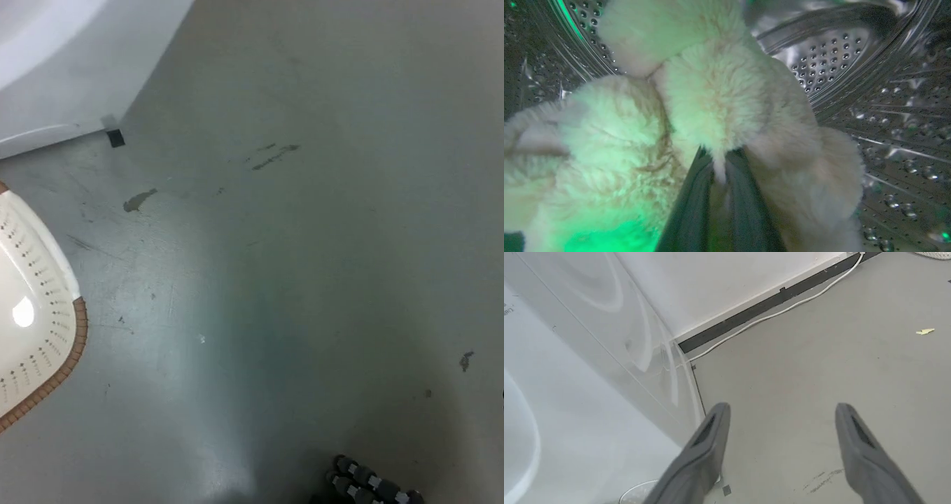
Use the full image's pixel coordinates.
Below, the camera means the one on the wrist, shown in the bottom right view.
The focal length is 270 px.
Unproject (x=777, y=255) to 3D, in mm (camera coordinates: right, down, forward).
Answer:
(160, -384, 841)

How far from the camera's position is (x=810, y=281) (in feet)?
2.953

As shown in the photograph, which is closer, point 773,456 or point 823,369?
point 773,456

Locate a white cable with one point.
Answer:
(776, 315)

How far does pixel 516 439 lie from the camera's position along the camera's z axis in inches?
14.93

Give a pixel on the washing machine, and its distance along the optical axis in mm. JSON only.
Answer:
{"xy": [564, 382], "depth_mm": 327}

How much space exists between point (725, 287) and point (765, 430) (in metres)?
0.491

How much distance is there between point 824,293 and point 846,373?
0.375m

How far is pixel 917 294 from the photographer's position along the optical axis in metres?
0.696

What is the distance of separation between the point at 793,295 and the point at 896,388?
1.681ft

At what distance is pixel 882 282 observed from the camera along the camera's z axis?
79.6 cm

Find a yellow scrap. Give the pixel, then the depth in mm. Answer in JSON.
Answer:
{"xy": [924, 332], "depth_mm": 600}

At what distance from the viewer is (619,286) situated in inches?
24.10

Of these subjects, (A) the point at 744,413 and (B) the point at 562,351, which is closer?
(B) the point at 562,351

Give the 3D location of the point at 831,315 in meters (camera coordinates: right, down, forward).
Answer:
(0.318, -0.193, 0.790)

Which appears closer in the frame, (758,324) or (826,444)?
(826,444)

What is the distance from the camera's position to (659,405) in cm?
45.5

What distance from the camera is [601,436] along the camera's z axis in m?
0.388

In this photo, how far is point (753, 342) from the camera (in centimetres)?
86.0

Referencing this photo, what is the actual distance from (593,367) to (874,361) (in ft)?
1.914
